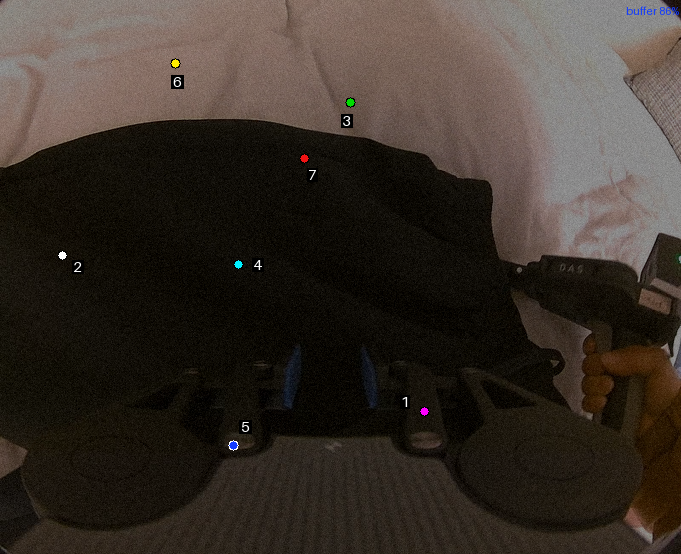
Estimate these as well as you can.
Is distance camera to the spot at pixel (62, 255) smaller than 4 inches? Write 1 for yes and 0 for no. 0
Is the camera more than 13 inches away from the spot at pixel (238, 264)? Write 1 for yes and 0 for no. 0
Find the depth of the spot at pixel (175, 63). About 8.4 inches from the camera.
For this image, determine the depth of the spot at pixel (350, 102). 9.1 inches or so.
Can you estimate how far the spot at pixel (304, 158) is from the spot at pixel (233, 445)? That's roughly 7.3 inches.
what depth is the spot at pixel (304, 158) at 8.1 inches, roughly.
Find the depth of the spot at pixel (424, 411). 2.8 inches or so.
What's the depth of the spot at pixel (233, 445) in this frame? I'd say 2.4 inches.
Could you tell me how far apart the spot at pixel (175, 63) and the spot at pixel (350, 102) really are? Roughly 6.6 inches in a straight line.
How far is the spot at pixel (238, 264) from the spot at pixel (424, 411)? Close to 5.8 inches.
